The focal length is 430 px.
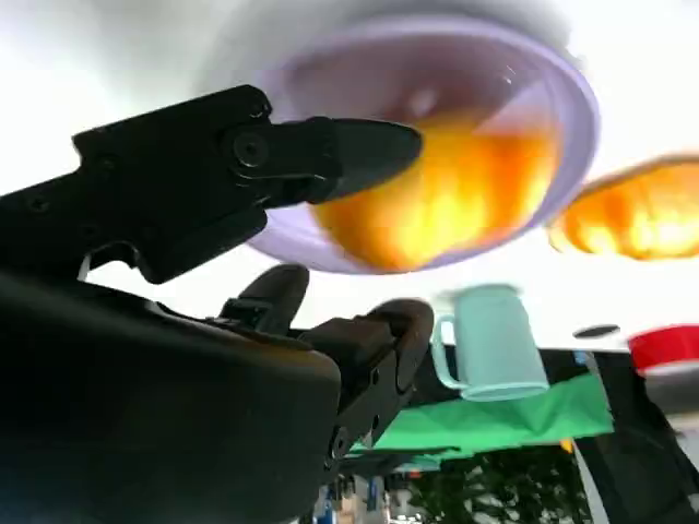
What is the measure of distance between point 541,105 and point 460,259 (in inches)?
5.03

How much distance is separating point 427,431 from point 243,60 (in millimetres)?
806

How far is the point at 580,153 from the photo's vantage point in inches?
8.31

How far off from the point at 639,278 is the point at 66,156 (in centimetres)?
48.3

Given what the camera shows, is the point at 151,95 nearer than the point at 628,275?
Yes

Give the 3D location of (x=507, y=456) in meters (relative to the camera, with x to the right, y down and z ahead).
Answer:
(1.588, 1.935, 4.290)

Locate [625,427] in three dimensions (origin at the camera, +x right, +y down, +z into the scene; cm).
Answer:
(74.7, 44.0, 115.0)

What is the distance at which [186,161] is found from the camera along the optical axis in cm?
7.5

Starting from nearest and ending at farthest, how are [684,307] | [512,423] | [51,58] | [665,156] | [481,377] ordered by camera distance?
[51,58] → [665,156] → [481,377] → [684,307] → [512,423]

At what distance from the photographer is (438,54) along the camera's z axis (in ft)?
0.57

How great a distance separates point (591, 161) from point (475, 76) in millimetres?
78

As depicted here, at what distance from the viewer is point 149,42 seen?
0.555ft

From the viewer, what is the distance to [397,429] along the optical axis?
0.82 m

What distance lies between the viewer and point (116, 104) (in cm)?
19.5

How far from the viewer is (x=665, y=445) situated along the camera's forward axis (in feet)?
3.73

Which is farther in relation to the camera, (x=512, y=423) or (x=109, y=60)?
(x=512, y=423)

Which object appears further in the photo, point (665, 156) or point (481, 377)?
point (481, 377)

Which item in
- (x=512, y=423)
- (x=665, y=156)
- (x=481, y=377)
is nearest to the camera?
(x=665, y=156)

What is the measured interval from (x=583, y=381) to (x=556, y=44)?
3.384ft

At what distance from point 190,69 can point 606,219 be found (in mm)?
248

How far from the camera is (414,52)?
0.17m

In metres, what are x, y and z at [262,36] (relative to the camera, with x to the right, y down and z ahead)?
(-0.035, -0.092, 0.170)

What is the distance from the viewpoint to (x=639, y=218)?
0.829ft
